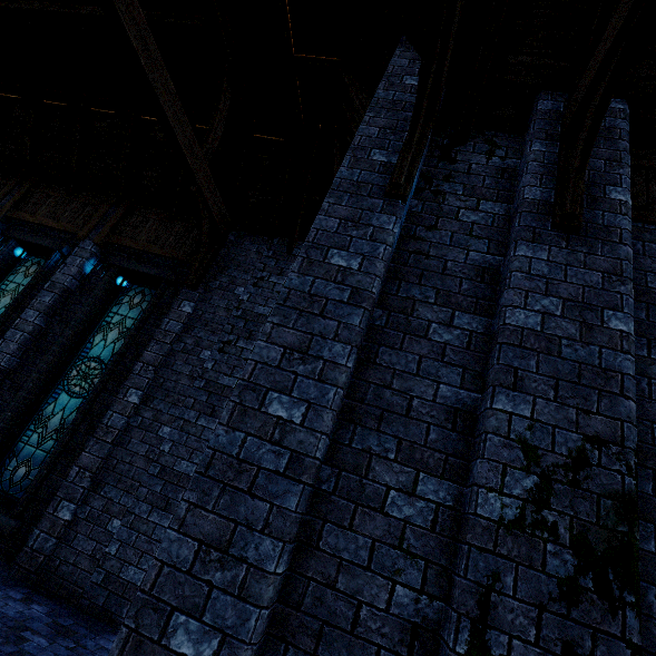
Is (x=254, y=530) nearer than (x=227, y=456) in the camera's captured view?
Yes

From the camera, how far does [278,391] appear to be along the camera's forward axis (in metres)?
2.79

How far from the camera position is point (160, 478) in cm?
568

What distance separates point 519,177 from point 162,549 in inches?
188

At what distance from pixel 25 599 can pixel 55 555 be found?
634mm

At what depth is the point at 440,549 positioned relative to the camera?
245cm

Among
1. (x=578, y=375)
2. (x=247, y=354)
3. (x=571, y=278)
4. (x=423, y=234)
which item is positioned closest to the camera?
(x=578, y=375)

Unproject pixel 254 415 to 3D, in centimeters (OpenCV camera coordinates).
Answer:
(-56, 68, 271)

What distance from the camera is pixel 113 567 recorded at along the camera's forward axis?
16.8ft

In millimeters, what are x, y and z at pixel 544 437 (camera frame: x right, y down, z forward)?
(1523, 772, 2489)

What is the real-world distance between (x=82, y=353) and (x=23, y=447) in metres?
1.95

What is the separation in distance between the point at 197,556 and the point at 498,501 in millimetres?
2006

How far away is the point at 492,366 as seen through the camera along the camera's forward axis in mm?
2826

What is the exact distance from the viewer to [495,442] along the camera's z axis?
2.49 meters

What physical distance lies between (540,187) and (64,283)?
8.80 metres

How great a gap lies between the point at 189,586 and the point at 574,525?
2.47m

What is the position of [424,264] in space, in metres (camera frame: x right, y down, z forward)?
(0.98, -0.64, 3.63)

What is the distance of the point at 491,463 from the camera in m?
2.43

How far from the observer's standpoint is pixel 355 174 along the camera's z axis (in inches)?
154

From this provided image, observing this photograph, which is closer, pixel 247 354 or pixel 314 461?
pixel 314 461

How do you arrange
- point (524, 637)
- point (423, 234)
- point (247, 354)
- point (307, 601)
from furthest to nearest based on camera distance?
point (247, 354)
point (423, 234)
point (307, 601)
point (524, 637)

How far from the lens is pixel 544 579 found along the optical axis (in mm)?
2103

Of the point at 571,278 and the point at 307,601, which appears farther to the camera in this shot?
the point at 571,278
